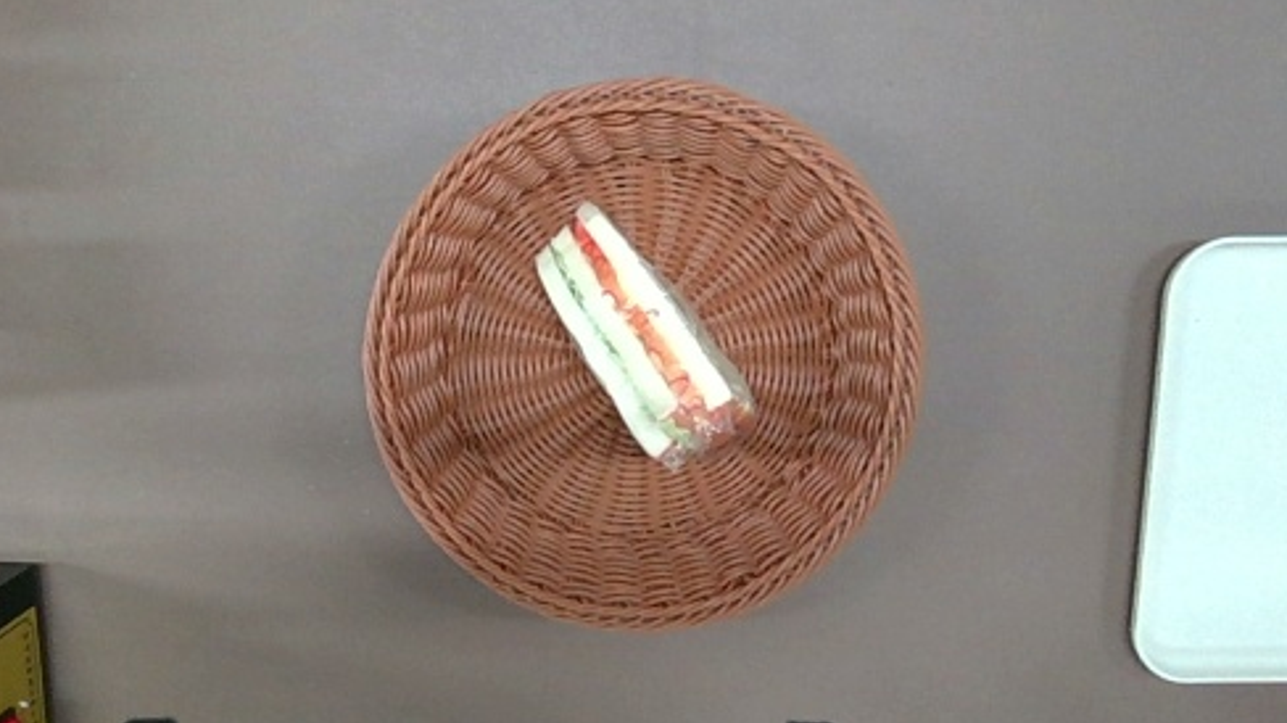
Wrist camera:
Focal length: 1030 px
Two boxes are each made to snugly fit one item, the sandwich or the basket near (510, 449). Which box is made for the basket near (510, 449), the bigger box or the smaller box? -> the bigger box
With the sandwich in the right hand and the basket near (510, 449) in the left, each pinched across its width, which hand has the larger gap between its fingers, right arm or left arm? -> left arm
